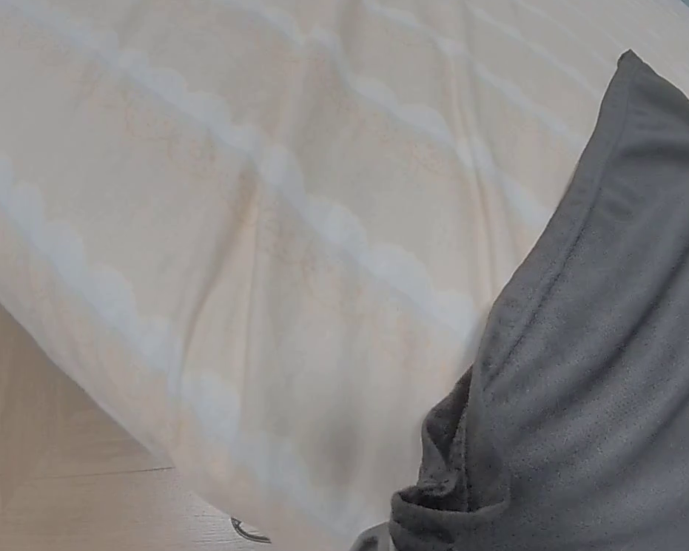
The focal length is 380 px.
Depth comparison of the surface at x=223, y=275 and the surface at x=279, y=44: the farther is the surface at x=279, y=44.
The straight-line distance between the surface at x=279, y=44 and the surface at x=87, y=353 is 6.3 inches.
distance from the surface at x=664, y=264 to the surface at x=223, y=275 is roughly 8.0 inches
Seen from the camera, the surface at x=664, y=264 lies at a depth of 6.1 inches.
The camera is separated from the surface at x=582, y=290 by 5.5 inches.
